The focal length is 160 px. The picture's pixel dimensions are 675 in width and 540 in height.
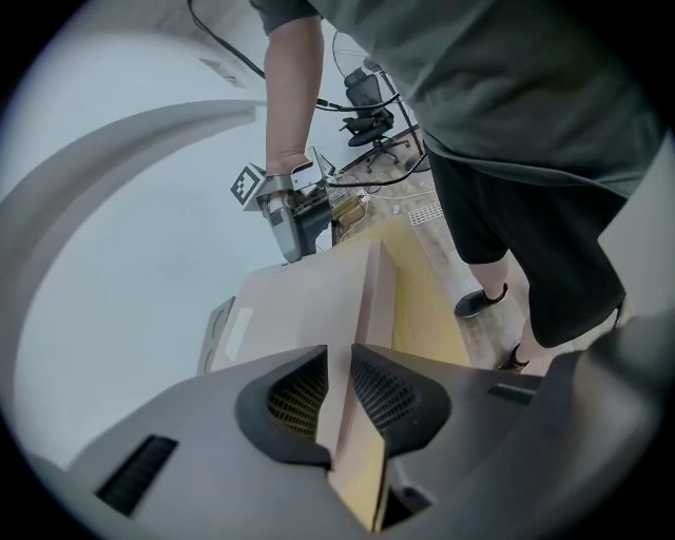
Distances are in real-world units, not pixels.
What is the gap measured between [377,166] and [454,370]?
2274mm

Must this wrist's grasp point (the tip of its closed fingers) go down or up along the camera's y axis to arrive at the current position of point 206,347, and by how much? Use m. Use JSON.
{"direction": "down", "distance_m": 0.164}

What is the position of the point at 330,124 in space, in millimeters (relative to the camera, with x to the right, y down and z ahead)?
(-95, -1978, 1730)

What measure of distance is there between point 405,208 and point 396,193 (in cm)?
25.9

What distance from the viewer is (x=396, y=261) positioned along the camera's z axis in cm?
20.3

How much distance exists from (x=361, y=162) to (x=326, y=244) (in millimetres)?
1622

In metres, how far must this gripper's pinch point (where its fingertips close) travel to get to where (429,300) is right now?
0.104

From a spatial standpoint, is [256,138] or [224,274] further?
[256,138]

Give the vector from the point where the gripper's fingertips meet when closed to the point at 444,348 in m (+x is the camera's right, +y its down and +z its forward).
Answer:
(0.093, 0.022, 0.015)

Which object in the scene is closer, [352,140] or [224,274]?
[224,274]

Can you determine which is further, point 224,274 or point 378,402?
point 224,274

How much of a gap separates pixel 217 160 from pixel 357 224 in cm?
118.6

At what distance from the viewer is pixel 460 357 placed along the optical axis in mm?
113

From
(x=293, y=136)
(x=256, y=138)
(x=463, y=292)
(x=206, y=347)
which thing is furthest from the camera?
(x=256, y=138)

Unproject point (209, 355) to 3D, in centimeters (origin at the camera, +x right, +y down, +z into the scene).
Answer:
(-32.5, 22.0, 30.9)

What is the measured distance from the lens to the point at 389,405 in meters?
0.066

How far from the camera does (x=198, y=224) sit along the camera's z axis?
0.497 meters

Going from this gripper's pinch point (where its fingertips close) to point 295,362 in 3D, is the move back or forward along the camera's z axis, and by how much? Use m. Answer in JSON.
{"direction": "back", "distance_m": 0.028}

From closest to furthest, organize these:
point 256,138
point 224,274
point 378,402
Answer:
point 378,402
point 224,274
point 256,138

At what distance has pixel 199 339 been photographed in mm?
374

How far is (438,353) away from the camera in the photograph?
126 millimetres

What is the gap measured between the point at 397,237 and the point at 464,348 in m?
0.163

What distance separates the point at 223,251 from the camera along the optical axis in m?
0.560

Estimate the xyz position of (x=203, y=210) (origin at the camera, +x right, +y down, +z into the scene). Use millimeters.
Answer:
(-563, -248, 526)

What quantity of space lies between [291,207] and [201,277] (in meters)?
0.464

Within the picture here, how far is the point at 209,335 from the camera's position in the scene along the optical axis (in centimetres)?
36.0

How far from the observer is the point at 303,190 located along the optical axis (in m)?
0.231
